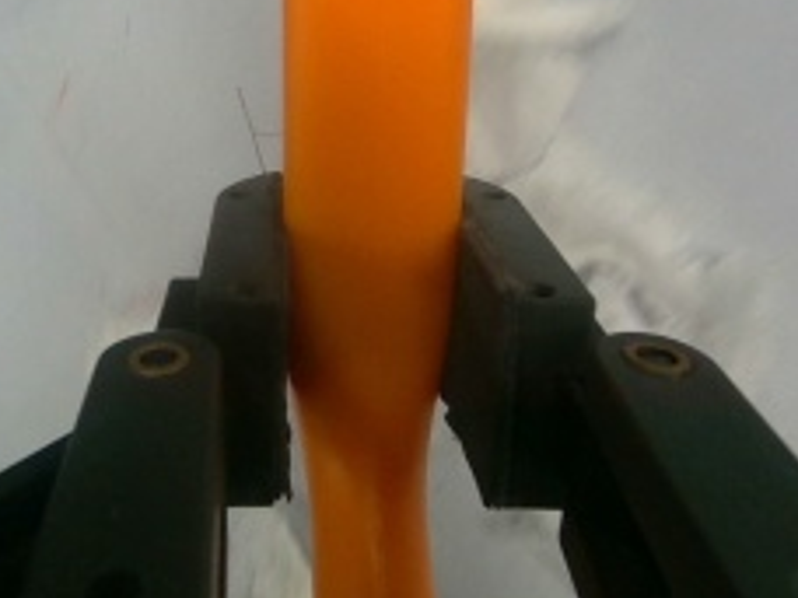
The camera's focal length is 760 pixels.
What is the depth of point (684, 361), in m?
0.072
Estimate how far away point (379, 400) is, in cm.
9.3
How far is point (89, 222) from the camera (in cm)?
23.6
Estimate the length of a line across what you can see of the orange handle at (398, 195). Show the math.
Physical span ≈ 2.0 cm
Edges: (288, 195), (460, 195)
Span in pixels = 460 − 288 = 172 px
